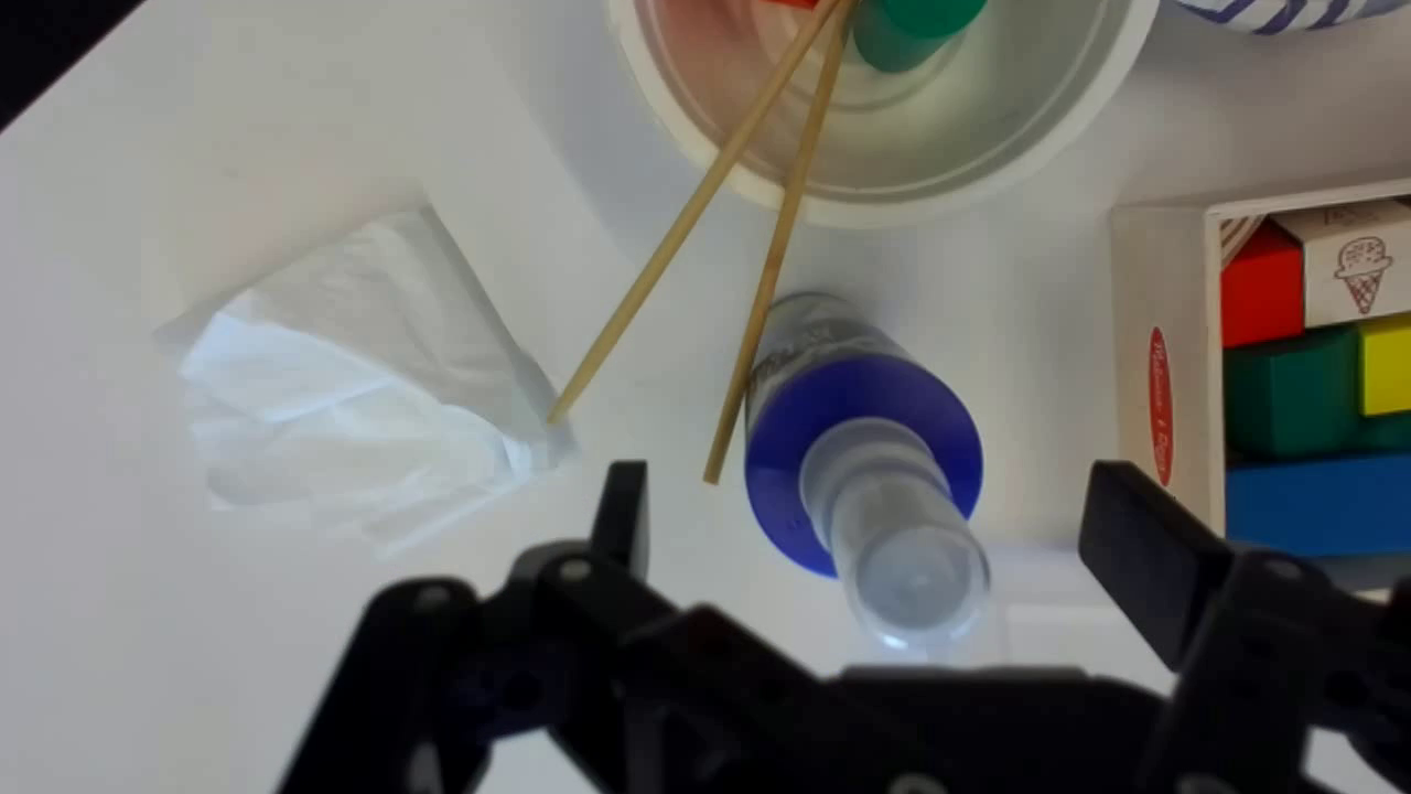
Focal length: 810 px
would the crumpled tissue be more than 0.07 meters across Yes
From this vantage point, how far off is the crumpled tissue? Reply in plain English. It's 0.286 meters away.
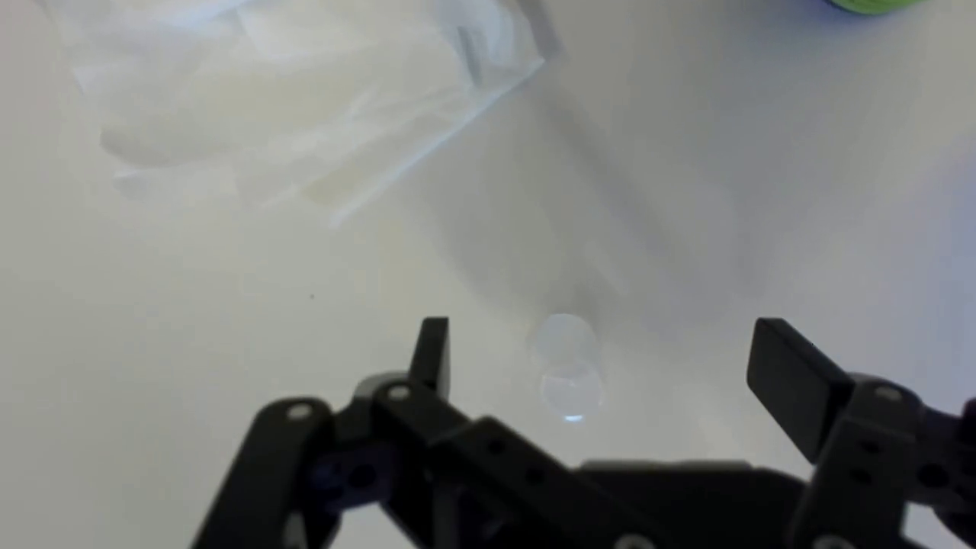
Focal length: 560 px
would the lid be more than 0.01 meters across Yes
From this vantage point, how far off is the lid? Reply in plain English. It's 0.199 meters away.
